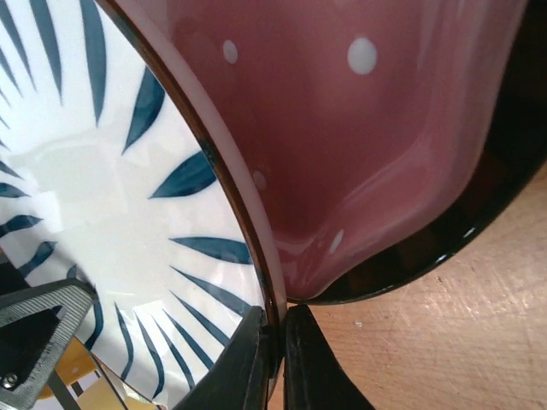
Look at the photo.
From the viewpoint of this photo, the spot at 85,266 is 169 millimeters away.
The spot at 220,83 lies at roughly 114 millimeters from the camera.
The distance from the camera to the spot at 378,247 is 88 millimeters.
The spot at 234,366 is at a depth of 60 millimeters.
The spot at 497,176 has a depth from the camera of 61 millimeters.
The depth of the spot at 60,263 is 181 millimeters.
The scene depth at the spot at 253,47 is 108 millimeters.
The straight-line distance between the spot at 378,247 and the spot at 220,83 is 75 millimeters.
